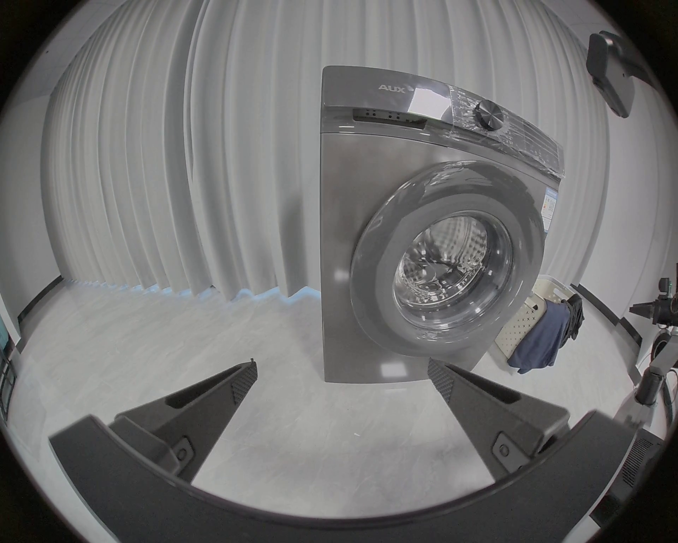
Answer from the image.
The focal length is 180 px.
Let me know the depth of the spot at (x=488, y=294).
about 398 millimeters
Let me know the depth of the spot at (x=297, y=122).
about 649 millimeters
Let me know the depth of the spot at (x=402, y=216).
about 292 millimeters
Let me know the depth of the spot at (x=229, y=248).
about 915 millimeters
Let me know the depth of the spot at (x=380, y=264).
about 336 millimeters
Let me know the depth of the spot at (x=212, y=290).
about 1067 millimeters
